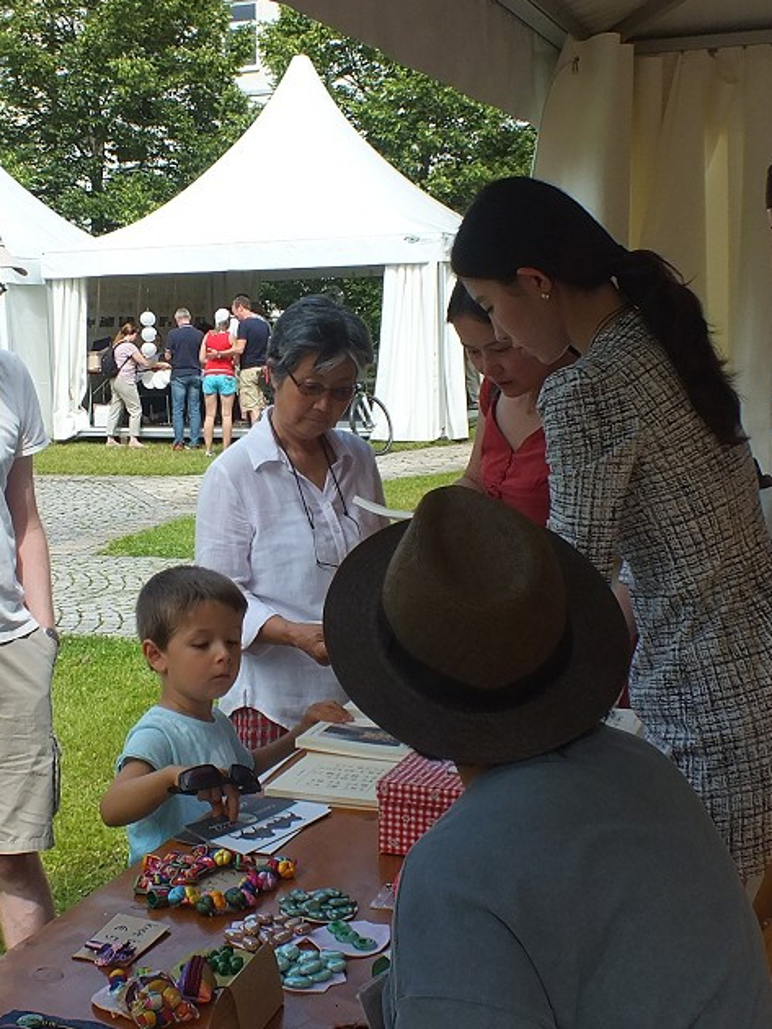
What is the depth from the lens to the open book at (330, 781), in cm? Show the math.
Edges: (263, 791), (397, 759)
Actual span parallel to the image plane ≈ 26.2 cm
Apparent span = √((397 − 263)² + (791 − 759)²) = 138 px
Focal length ≈ 1360 px
Depth = focal length × actual span / apparent span = 1360 × 26.2 / 138 = 258.2 cm
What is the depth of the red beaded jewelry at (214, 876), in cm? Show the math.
Edges: (143, 862), (292, 879)
Actual span parallel to the image plane ≈ 23.1 cm
Apparent span = √((292 − 143)² + (879 − 862)²) = 150 px
Depth = focal length × actual span / apparent span = 1360 × 23.1 / 150 = 209.4 cm
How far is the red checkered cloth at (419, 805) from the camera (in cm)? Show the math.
Edges: (456, 768), (379, 853)
Actual span parallel to the image plane ≈ 18.7 cm
Apparent span = √((456 − 379)² + (853 − 768)²) = 115 px
Depth = focal length × actual span / apparent span = 1360 × 18.7 / 115 = 221.1 cm
